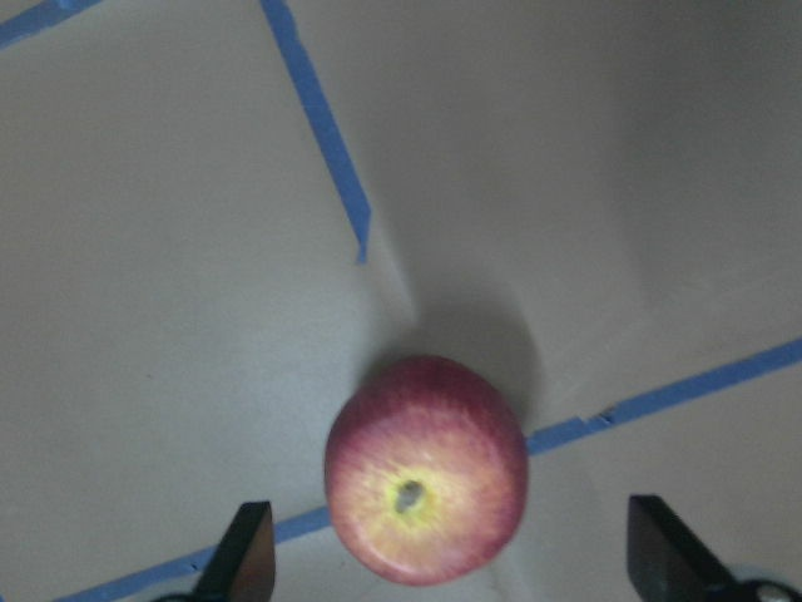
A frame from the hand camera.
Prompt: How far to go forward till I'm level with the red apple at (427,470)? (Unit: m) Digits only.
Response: 0.029

